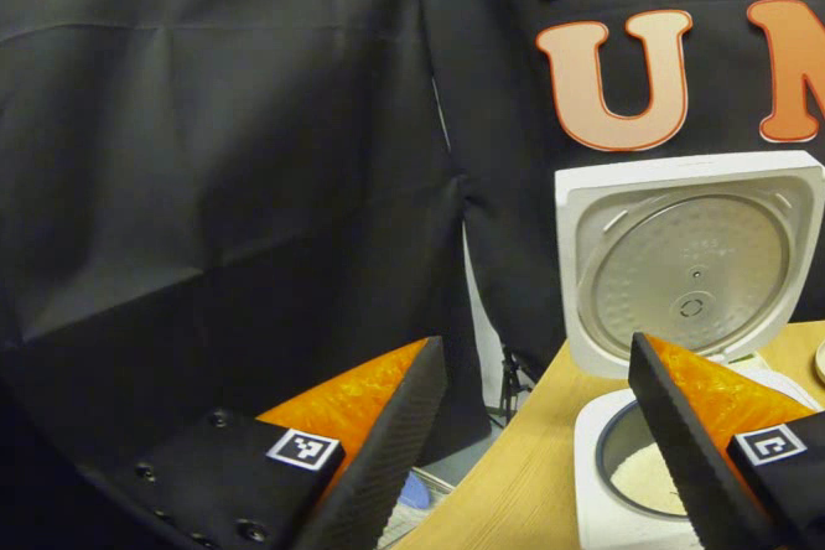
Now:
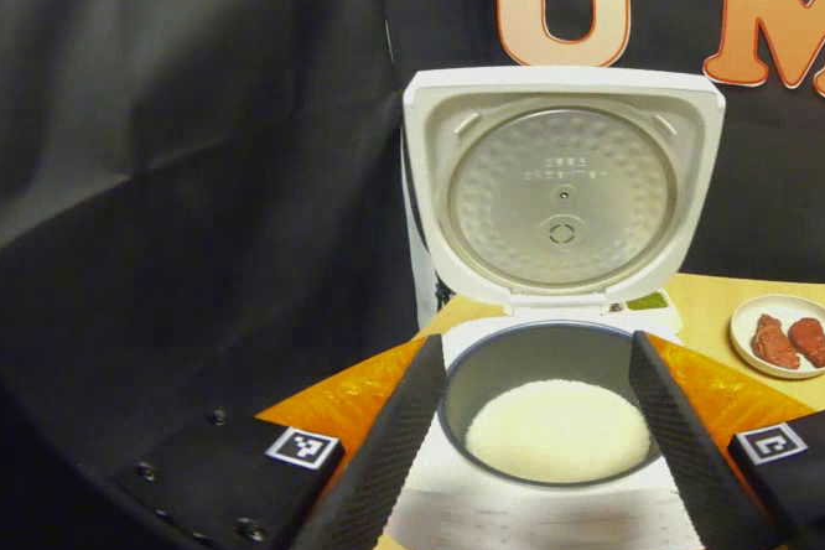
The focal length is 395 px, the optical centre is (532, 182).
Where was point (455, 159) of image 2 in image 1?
[601, 254]
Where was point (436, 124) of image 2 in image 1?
[583, 223]
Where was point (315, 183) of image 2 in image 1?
[387, 269]
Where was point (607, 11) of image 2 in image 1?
[663, 84]
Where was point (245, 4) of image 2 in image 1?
[303, 87]
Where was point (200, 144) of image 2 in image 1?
[269, 233]
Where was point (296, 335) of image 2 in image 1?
hidden
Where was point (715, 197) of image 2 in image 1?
hidden
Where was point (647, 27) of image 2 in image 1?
[702, 95]
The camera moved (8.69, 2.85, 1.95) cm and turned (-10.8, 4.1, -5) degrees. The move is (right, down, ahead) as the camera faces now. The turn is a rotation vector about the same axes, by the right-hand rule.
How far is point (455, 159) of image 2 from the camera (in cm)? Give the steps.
Match in image 1: (601, 254)
Lens distortion: too large to triangulate
Estimated depth ~ 28.9 cm
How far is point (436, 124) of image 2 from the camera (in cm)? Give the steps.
Match in image 1: (583, 223)
Lens distortion: too large to triangulate
Estimated depth ~ 27.2 cm
